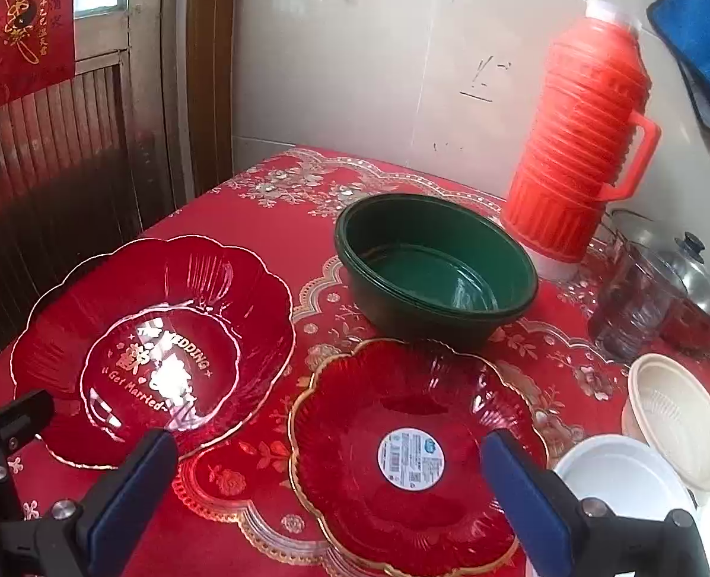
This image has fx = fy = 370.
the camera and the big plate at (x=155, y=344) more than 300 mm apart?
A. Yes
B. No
B
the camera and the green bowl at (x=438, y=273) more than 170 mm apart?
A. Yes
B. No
A
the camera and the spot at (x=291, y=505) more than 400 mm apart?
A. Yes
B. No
B
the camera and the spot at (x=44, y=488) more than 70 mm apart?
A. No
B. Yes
B
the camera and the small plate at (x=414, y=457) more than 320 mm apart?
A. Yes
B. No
B
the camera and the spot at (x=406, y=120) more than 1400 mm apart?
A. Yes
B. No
B
